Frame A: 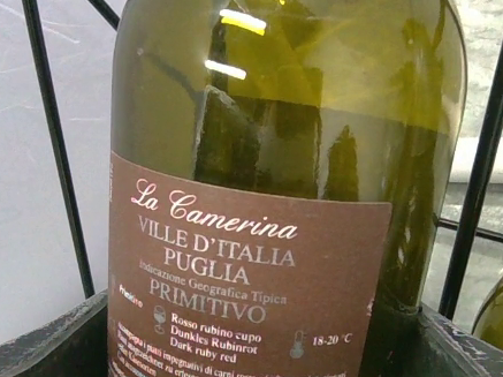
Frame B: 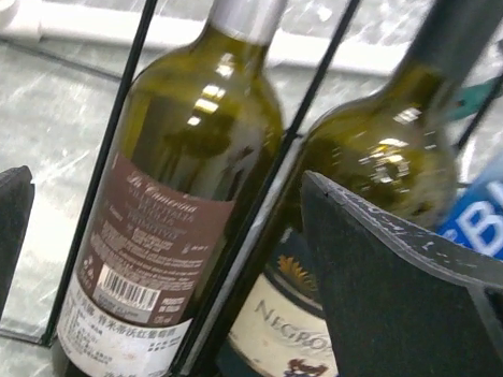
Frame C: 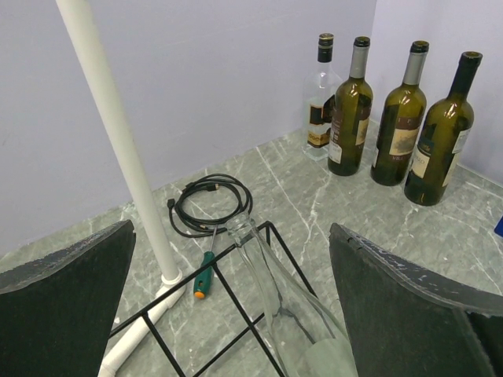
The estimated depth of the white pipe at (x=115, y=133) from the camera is 37 centimetres.
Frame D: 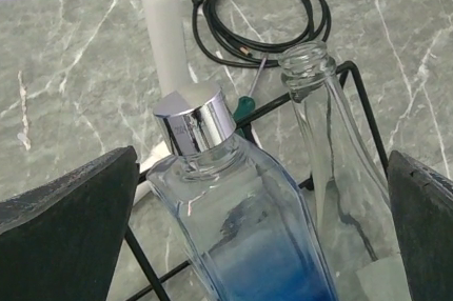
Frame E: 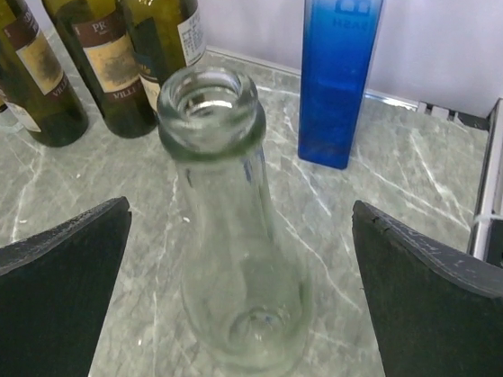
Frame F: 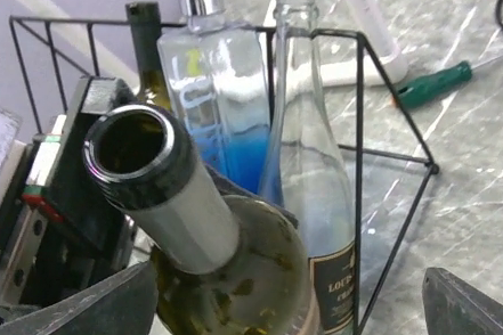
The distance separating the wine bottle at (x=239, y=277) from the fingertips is 5 centimetres.
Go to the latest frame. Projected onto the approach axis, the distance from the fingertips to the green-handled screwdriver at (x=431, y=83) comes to 36 centimetres.
